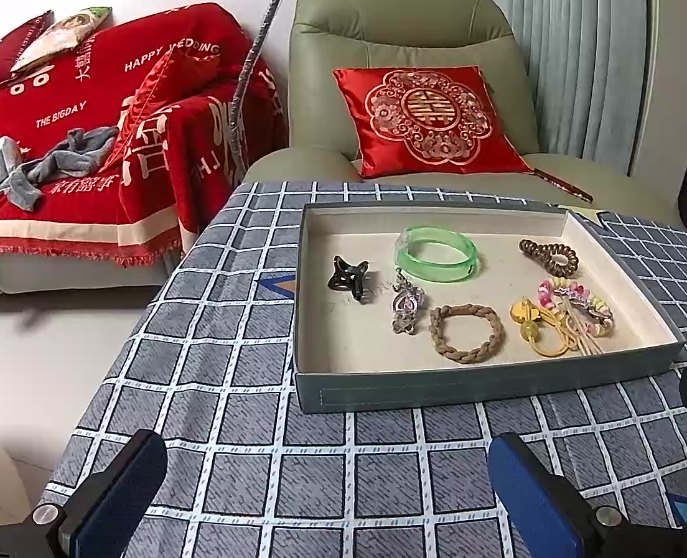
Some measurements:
Checking: how far is the surface at (346,93) from the surface at (392,526) (mm)? Roughly is fine. Use a full sentence.
Answer: The straight-line distance between the surface at (346,93) and the surface at (392,526) is 996 millimetres.
Identify the one closer to the camera: the surface at (392,389) or the surface at (186,247). Use a full sentence.
Answer: The nearer to the camera, of the surface at (392,389) and the surface at (186,247), is the surface at (392,389).
Need to know the nearer one: the surface at (392,526) or the surface at (150,130). Use a full sentence.
Answer: Looking at the surface at (392,526) and the surface at (150,130), what sits nearer the lens is the surface at (392,526).
Which is closer to the camera if you compare the surface at (346,93) and the surface at (274,422)? Use a full sentence.
Answer: Looking at the surface at (346,93) and the surface at (274,422), the camera sits closer to the surface at (274,422).
Depth reading at the surface at (149,244) (mm)? Roughly is fine. Use a full sentence.
Answer: The surface at (149,244) sits 835 millimetres from the camera.
How far apart, point to point, are the surface at (150,130) and the surface at (274,422) (mm)? Roughly is fine. Use a full sentence.
Answer: A string stretched from the surface at (150,130) to the surface at (274,422) would measure 779 millimetres.
The surface at (392,389) is how far from the surface at (186,247) (mm)? Roughly is fine. Use a full sentence.
Answer: The direct distance between the surface at (186,247) and the surface at (392,389) works out to 768 millimetres.
